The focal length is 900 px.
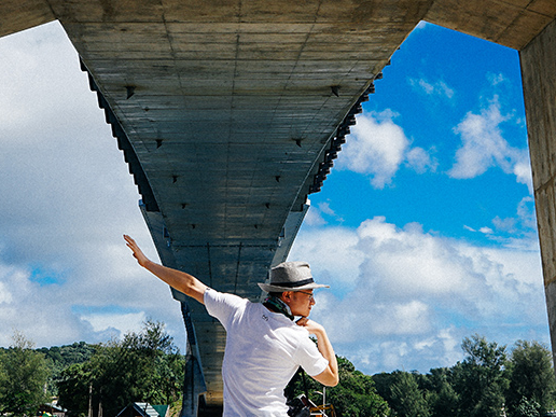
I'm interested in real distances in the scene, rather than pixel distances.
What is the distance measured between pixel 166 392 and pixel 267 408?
7562 centimetres

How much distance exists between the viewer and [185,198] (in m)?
31.7

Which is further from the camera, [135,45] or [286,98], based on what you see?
[286,98]

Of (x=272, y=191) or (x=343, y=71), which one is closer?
(x=343, y=71)

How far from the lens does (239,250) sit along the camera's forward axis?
130 ft

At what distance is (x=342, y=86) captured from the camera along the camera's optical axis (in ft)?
64.5

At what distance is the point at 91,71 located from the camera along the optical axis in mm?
18090

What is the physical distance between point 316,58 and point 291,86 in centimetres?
222

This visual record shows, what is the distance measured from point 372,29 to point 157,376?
63.6m

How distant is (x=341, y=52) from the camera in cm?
1696

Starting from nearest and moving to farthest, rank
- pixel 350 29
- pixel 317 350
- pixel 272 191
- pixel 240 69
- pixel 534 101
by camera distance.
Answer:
pixel 317 350, pixel 534 101, pixel 350 29, pixel 240 69, pixel 272 191

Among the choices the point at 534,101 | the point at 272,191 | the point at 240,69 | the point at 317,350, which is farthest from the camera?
the point at 272,191

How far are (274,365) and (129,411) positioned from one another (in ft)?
242

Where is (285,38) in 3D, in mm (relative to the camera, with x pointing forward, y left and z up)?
(16150, -112, 3016)

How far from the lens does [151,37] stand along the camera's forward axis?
15.9 metres

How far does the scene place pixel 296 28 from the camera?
1553cm

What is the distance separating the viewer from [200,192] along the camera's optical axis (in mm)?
30736

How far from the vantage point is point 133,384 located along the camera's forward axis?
7365 centimetres

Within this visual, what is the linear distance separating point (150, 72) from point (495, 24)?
799 centimetres

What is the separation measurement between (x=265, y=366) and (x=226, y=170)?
24.4 metres

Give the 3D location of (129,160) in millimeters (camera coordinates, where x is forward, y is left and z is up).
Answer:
(29095, 4814, 1565)

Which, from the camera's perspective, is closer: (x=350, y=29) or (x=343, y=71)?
(x=350, y=29)

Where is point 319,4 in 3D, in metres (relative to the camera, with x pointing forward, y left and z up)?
(14.15, -0.63, 3.15)
